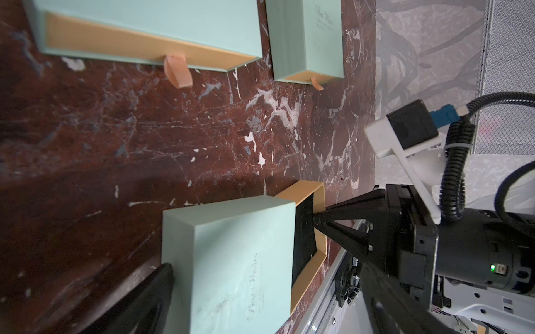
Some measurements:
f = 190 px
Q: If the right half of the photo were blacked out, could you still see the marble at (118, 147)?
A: yes
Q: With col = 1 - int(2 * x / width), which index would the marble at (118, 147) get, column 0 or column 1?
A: column 1
